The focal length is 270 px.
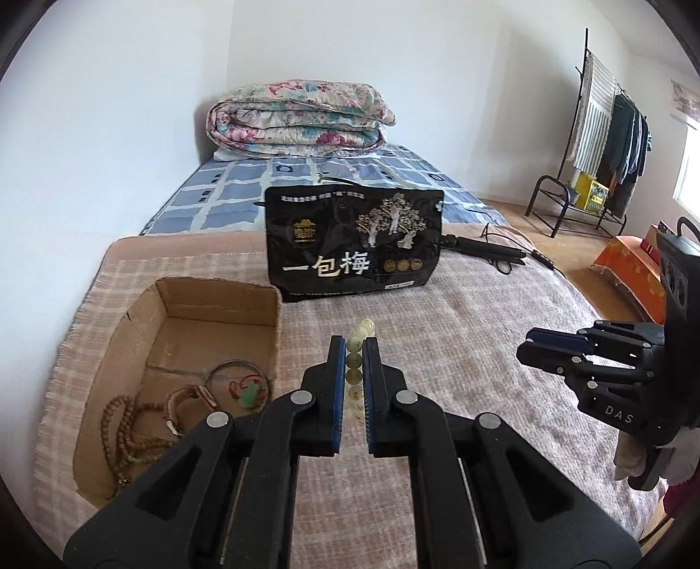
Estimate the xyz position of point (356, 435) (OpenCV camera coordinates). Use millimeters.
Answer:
(4, 148, 220)

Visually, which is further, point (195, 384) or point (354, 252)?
point (354, 252)

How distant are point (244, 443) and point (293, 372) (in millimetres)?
213

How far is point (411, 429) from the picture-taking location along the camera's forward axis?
0.225 feet

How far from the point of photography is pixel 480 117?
142.5 centimetres

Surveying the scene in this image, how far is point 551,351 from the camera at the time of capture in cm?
14.2

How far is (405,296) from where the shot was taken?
1.258ft

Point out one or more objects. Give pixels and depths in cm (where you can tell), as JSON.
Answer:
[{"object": "black snack bag", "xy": [355, 243], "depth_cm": 33.8}, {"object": "thin dark bangle", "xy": [239, 372]}, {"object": "clothes rack", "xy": [608, 149]}, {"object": "pale yellow bead bracelet", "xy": [355, 363]}, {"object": "folded floral quilt", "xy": [298, 118], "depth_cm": 88.5}, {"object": "box", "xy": [228, 302], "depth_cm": 28.7}]

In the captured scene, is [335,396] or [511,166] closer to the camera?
[335,396]

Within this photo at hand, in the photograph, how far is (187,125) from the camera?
2.256ft

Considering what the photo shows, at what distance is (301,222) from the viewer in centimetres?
30.5

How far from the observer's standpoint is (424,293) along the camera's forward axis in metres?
0.395

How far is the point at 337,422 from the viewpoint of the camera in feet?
0.238

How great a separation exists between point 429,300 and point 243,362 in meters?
0.266

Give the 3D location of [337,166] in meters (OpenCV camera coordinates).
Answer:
(-0.052, -0.394, 0.911)

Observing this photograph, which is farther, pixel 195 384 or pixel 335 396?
pixel 195 384

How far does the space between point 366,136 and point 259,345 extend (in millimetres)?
982

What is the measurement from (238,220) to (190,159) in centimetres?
51.8
